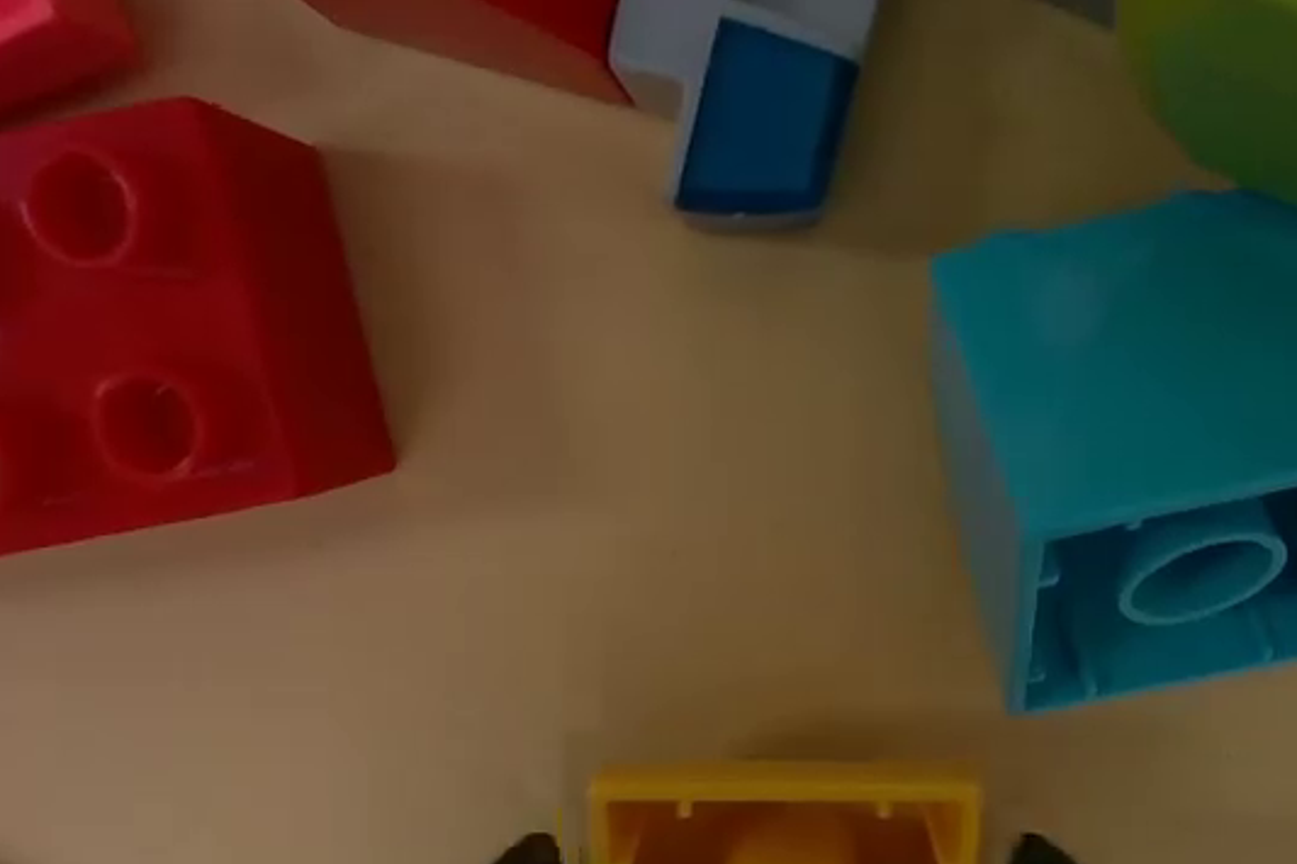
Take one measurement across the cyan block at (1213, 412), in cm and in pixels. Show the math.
Real size ~ 4.3 cm
Endpoints: (1169, 197), (1267, 666)
Size in pixels = sqrt((1267 - 1169)**2 + (666 - 197)**2) = 479 px
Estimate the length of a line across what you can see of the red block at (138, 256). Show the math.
Real size ~ 3.3 cm
Endpoints: (111, 111), (189, 520)
Size in pixels = sqrt((189 - 111)**2 + (520 - 111)**2) = 416 px
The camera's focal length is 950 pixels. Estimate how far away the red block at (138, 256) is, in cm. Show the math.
Distance = focal length * real size / size in pixels = 950 * 3.3 / 416 = 7.5 cm
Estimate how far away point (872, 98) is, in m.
0.09
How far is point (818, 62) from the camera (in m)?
0.08
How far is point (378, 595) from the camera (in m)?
0.10
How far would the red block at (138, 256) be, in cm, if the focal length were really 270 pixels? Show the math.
Distance = focal length * real size / size in pixels = 270 * 3.3 / 416 = 2.1 cm
